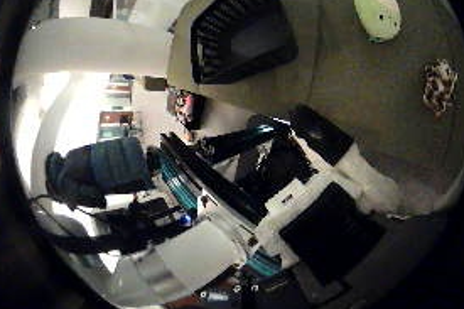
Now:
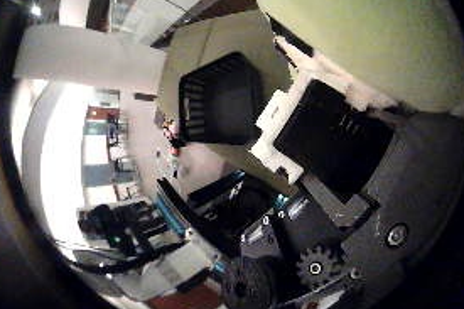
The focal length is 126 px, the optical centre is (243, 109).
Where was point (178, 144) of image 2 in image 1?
[192, 126]
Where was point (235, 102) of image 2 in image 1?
[256, 37]
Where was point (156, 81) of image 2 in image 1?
[166, 60]
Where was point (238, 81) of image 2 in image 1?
[257, 17]
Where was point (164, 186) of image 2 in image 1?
[170, 139]
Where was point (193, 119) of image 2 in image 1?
[208, 65]
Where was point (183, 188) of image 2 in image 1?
hidden
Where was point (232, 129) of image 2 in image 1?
[255, 66]
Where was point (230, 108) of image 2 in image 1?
[251, 45]
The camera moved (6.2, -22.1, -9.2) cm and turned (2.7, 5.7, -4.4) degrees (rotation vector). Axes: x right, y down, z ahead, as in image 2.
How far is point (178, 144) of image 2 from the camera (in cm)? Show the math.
In image 1: (192, 126)
Lens distortion: too large to triangulate
Depth ≈ 146.0 cm
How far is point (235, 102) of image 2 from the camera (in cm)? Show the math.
In image 1: (256, 37)
Lens distortion: too large to triangulate
Depth ≈ 55.1 cm
